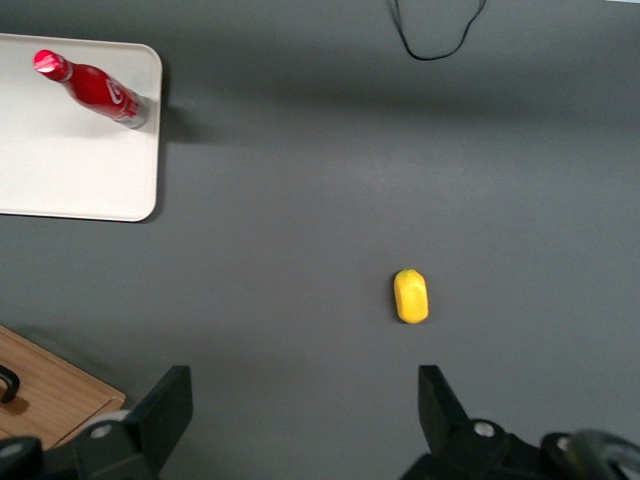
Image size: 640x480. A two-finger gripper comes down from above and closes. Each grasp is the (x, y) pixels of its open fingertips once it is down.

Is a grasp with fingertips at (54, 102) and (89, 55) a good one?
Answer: Yes

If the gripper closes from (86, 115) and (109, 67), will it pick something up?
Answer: No

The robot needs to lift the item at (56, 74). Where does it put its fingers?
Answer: [[61, 96], [82, 58]]

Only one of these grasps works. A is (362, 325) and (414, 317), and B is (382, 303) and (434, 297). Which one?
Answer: B

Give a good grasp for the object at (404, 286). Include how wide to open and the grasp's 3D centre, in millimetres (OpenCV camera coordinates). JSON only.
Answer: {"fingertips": [[387, 297], [428, 292]], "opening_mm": 63, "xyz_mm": [128, 84, 593]}

